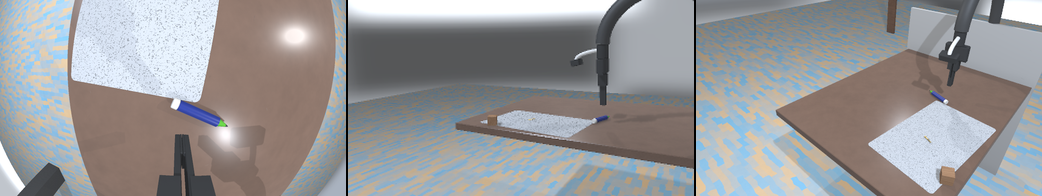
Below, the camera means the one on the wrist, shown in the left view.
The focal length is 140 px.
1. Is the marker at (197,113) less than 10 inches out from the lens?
Yes
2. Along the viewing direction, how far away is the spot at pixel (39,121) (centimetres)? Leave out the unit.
98
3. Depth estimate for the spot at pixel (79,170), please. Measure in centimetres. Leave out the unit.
112
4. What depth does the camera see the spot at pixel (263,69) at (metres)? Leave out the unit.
0.21
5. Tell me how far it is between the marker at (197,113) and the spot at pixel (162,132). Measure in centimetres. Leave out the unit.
8
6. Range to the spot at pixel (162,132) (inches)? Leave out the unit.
10
